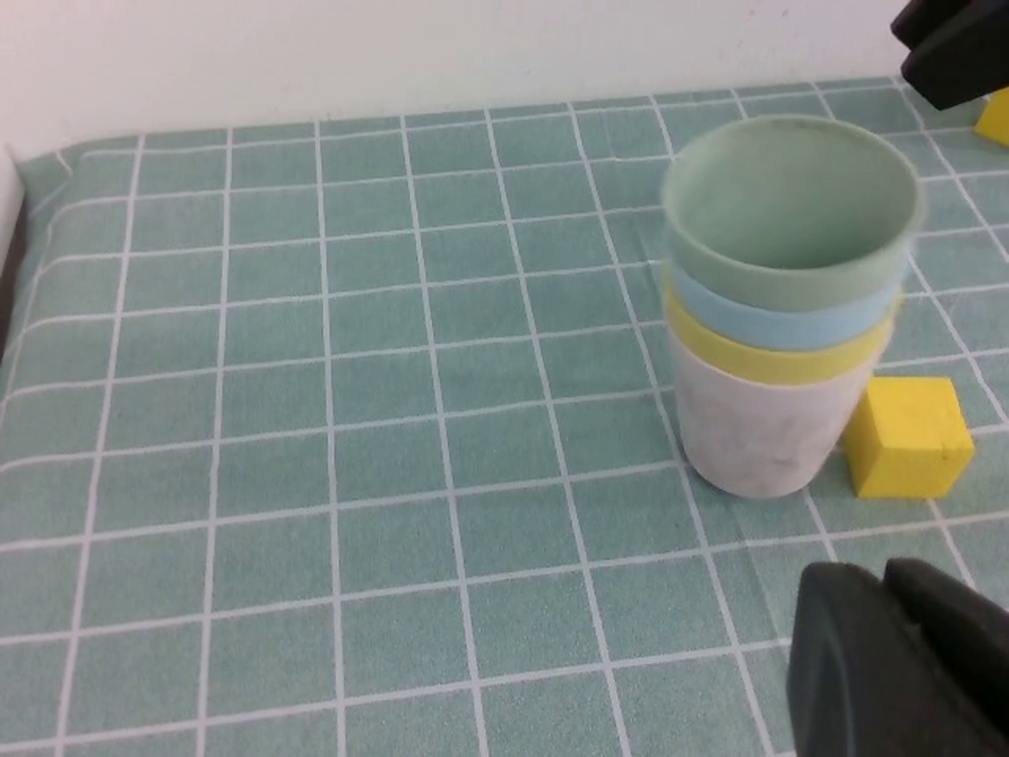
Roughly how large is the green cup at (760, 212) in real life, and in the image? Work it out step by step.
True span ≈ 7.9 cm
Endpoints: (666, 212), (923, 212)
Span in the image = 923 − 666 = 257 px
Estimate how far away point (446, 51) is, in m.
0.551
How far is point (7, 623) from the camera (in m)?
0.363
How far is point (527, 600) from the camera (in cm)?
37.1
